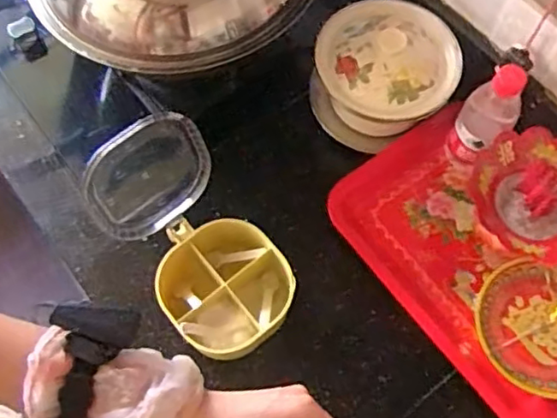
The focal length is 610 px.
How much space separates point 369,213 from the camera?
796mm

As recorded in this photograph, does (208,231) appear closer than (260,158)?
Yes

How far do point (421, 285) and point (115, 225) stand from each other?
37.8 centimetres

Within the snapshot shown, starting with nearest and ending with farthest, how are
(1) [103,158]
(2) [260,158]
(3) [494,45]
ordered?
(1) [103,158] < (3) [494,45] < (2) [260,158]

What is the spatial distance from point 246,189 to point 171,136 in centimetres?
22.1

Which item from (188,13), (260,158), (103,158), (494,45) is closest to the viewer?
(103,158)

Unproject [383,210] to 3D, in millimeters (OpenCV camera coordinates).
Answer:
(136, 2, 798)

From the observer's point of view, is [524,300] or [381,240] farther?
[381,240]

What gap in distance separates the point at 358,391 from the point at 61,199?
45.7cm

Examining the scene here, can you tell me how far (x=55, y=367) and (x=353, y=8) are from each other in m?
0.589

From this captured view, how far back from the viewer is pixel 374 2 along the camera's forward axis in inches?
32.33

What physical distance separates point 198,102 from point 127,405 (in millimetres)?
502

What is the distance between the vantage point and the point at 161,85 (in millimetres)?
852

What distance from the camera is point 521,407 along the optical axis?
691 millimetres

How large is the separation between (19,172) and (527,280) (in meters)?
0.671

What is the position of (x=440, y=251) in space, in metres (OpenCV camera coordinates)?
(0.205, 0.054, 0.784)

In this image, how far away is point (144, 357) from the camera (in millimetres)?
506

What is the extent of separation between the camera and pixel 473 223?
795 mm

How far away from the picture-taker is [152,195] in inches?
26.05

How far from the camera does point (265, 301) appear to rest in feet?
2.347

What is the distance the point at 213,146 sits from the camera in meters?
0.863

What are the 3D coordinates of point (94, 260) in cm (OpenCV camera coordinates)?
(-23.6, 6.6, 77.7)
